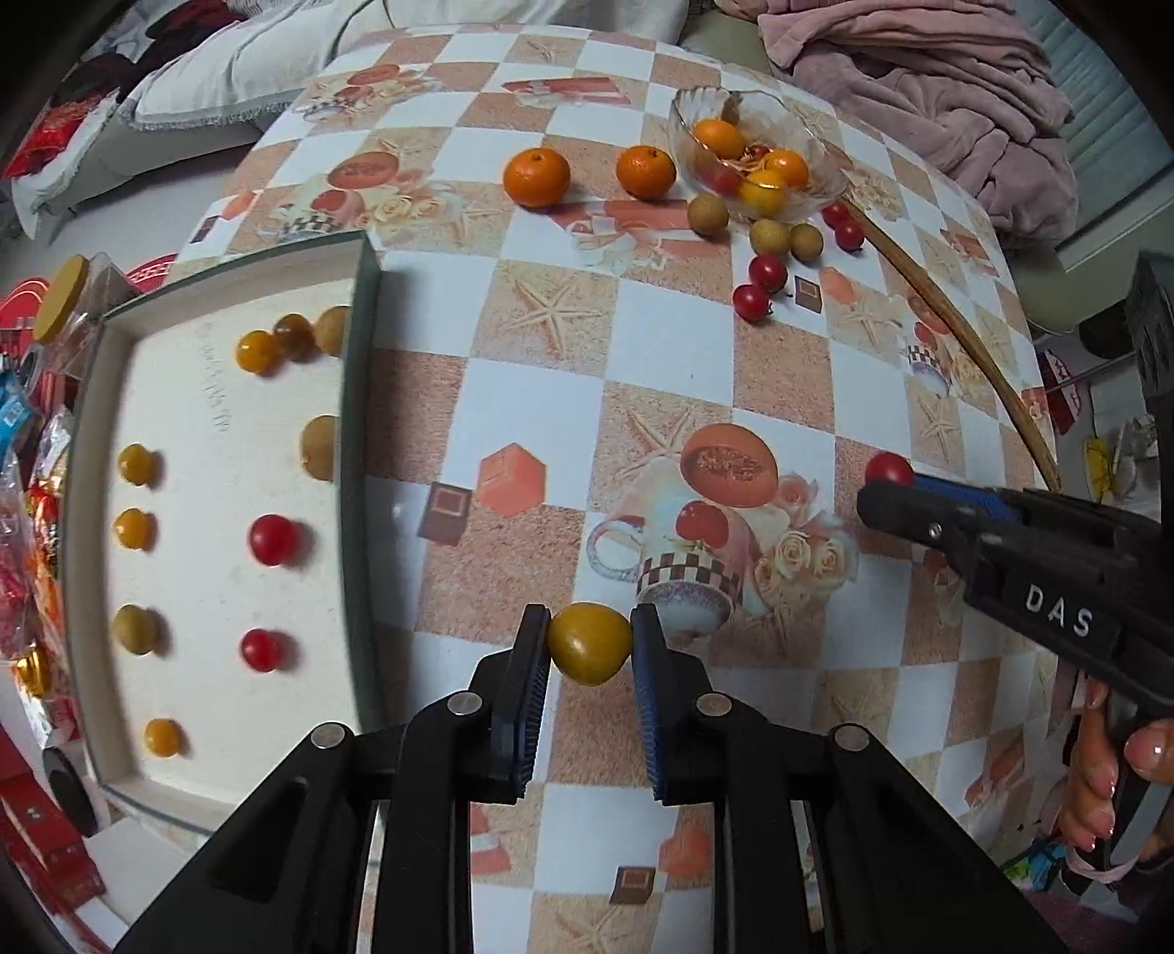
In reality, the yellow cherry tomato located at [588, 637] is 21 millimeters wide.
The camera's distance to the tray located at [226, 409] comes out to 177 millimeters.
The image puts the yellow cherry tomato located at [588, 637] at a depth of 109 millimeters.
